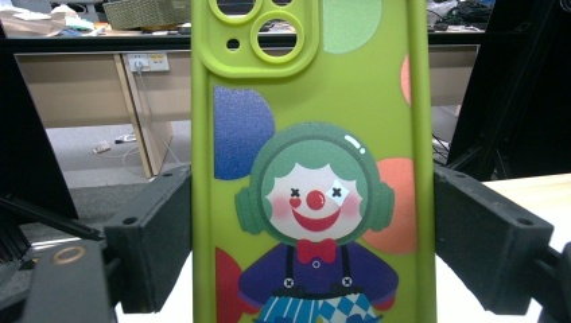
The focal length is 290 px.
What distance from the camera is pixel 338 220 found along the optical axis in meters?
0.081

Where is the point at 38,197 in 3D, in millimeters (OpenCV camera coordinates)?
(-964, 141, 1134)

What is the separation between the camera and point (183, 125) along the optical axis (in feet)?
7.911

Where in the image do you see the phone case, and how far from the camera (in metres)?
[310, 162], 0.081 metres

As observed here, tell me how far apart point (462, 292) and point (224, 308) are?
317 millimetres

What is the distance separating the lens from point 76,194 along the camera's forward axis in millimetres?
1541

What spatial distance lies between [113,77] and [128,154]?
678mm

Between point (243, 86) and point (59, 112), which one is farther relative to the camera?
point (59, 112)

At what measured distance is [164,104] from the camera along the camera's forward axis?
1553mm

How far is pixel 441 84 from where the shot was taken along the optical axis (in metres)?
1.774

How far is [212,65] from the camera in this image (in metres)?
0.079

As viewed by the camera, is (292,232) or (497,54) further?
(497,54)

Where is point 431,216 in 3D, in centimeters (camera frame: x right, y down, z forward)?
(4.2, 1.5, 8.2)

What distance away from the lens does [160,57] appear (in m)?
1.425

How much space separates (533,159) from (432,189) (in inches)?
59.07

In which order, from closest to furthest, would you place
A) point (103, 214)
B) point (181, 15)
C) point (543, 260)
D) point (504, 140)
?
point (543, 260)
point (504, 140)
point (103, 214)
point (181, 15)

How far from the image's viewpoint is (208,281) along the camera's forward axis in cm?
7.9

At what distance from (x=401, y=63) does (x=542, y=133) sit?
1467 mm
